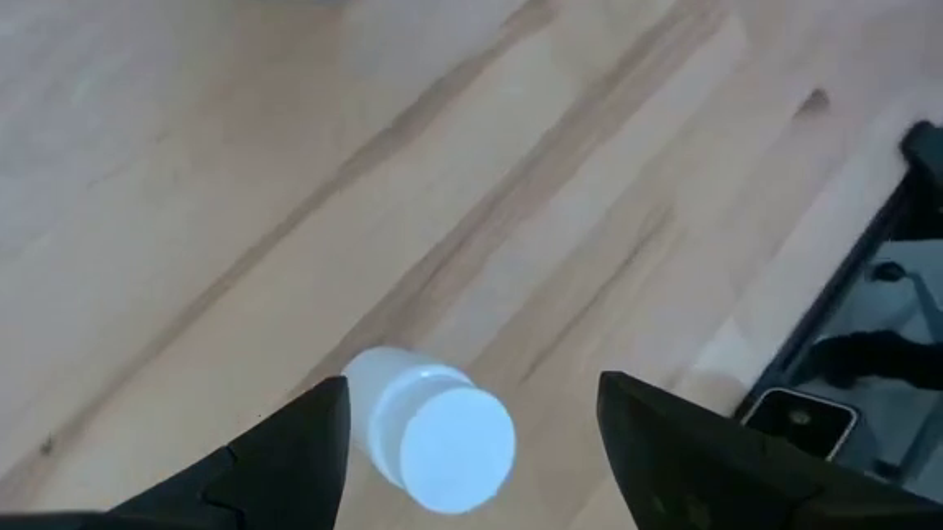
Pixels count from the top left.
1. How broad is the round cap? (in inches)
1.3 in.
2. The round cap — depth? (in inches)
5.6 in.
